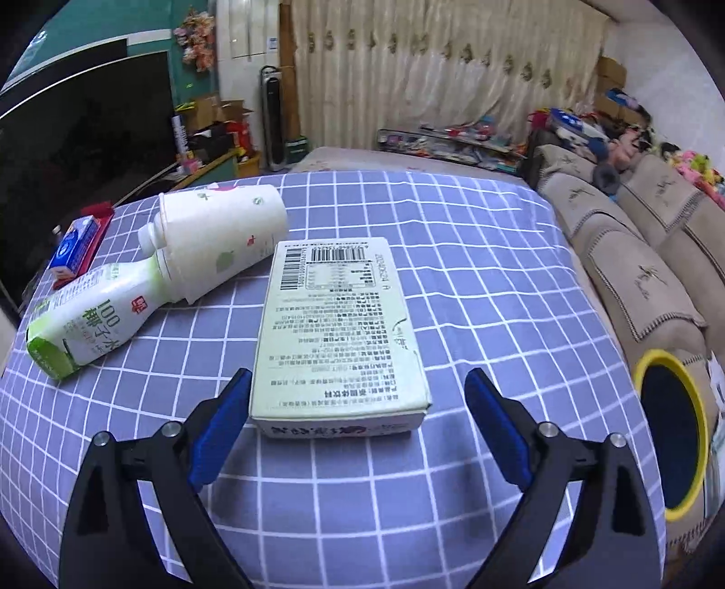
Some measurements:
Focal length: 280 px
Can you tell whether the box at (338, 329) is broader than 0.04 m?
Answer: yes
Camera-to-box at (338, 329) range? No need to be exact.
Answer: 0.13 m
